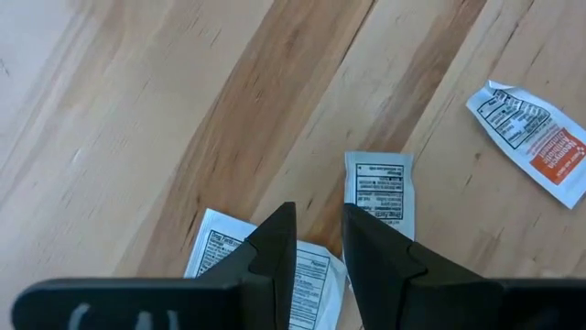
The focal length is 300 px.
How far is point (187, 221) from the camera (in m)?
0.139
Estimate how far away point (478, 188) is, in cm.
13.1
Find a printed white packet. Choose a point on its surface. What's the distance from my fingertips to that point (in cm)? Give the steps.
Where the fingertips would meet: at (322, 219), depth ≈ 11.0 cm
Printed white packet: at (379, 183), depth ≈ 13.3 cm
Forward = object depth - fingertip depth = 13.3 - 11.0 = 2.3 cm
Right of the fingertips ≈ 2.8 cm
Down from the fingertips ≈ -1.2 cm
Total distance = sqrt(forward^2 + right^2 + down^2) = sqrt(2.3^2 + 2.8^2 + (-1.2)^2) = 3.8 cm
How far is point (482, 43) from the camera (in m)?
0.135
